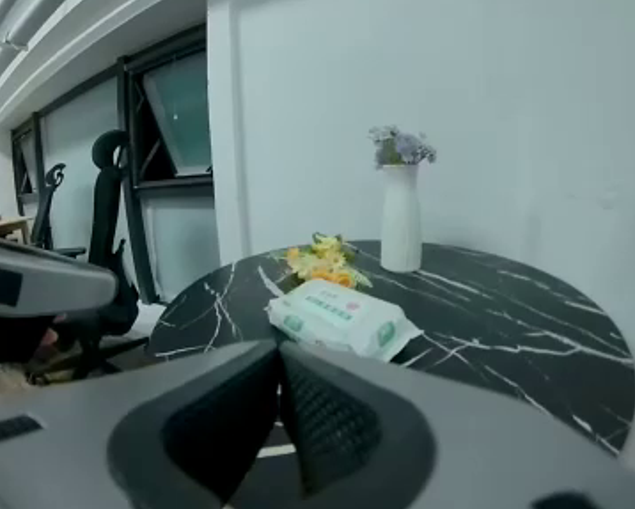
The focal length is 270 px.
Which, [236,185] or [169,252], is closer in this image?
[236,185]

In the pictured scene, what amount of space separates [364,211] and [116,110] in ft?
5.90

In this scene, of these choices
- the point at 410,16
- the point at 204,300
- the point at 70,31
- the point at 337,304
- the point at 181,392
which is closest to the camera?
the point at 181,392

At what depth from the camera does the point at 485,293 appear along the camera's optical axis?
472 mm

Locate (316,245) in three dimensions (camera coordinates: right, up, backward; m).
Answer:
(-0.002, 0.018, -0.563)

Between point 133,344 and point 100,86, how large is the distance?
1.84 metres

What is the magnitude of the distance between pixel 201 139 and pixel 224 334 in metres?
1.39

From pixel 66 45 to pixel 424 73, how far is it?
2.12 metres

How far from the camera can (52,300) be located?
11.1 centimetres

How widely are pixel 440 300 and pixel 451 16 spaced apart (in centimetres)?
84.8

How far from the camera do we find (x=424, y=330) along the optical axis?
384 mm

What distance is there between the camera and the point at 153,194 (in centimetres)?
145.7

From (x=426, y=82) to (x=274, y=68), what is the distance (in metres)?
0.52

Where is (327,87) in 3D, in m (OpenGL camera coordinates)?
(0.042, 0.547, -0.776)

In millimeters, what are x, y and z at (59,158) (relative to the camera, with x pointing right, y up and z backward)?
(-2364, 809, -1687)

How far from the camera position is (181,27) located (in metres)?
1.00

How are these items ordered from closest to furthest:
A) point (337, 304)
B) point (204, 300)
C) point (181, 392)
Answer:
point (181, 392)
point (337, 304)
point (204, 300)

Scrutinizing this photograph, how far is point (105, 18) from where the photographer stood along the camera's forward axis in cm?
82.7

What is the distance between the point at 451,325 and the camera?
0.39 metres

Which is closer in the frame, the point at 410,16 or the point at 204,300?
the point at 204,300

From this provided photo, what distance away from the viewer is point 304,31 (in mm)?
725

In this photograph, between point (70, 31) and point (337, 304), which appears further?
point (70, 31)

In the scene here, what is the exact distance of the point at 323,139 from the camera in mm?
833
